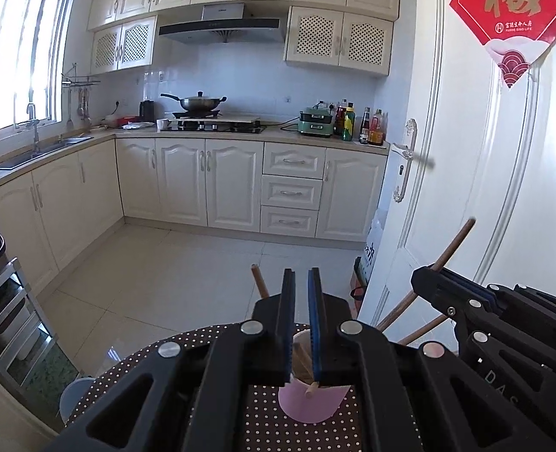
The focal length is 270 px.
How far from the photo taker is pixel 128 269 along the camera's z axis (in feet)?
4.87

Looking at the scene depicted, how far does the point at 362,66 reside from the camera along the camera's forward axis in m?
1.55

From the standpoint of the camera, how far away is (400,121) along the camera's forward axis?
139.7cm

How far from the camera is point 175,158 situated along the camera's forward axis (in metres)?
1.72

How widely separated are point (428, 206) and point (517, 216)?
0.934ft

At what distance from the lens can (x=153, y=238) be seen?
1.82 m

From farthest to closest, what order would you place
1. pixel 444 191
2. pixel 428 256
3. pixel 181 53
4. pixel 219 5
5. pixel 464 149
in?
pixel 181 53
pixel 219 5
pixel 428 256
pixel 444 191
pixel 464 149

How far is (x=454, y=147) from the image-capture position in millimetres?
470

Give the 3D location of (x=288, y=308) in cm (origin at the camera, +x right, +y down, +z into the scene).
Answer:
(0.4, 2.9, 9.1)

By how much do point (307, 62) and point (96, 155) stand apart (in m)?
1.62

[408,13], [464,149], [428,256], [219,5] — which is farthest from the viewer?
[219,5]

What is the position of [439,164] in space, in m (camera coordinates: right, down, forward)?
(0.379, -0.142, 0.532)

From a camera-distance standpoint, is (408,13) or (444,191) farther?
(408,13)

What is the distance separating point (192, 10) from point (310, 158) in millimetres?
1461

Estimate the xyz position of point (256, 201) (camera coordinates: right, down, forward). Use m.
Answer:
(-0.146, -0.165, 1.821)

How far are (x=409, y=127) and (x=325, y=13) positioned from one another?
4.652ft

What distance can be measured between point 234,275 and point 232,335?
153.1 cm

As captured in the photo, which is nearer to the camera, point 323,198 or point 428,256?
point 428,256

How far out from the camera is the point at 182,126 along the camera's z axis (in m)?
1.77

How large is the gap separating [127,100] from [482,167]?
266.0 cm

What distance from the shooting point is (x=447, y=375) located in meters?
0.05

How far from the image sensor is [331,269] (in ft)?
5.48

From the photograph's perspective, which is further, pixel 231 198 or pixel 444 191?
pixel 231 198
